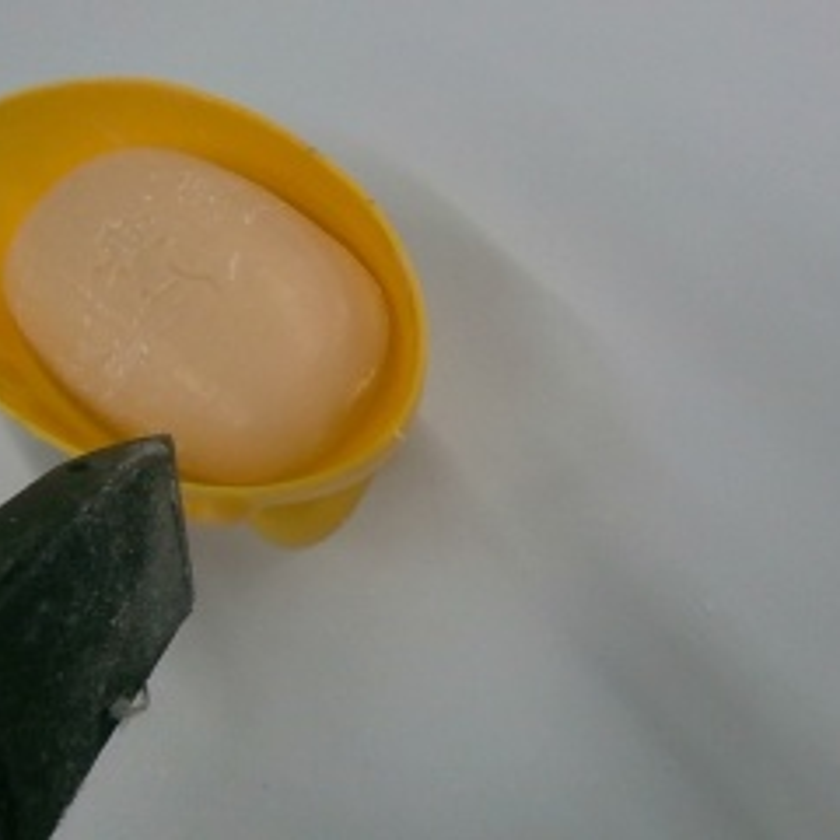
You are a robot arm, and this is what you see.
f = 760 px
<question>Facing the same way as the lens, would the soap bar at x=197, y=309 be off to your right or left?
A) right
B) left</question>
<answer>B) left</answer>
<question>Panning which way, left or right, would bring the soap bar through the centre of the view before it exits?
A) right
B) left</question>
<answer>B) left</answer>
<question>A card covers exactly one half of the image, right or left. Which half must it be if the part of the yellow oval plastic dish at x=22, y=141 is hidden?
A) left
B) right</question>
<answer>A) left</answer>
